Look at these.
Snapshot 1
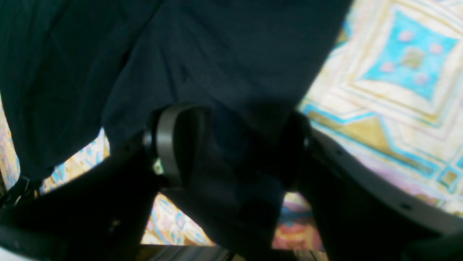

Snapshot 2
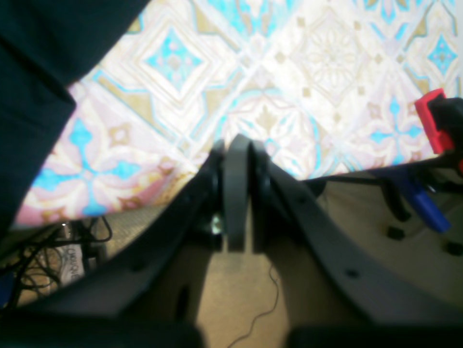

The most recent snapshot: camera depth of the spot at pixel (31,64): 15 cm.
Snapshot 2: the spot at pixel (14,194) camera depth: 15 cm.
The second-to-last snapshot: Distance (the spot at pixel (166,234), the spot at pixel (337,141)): 16 cm.
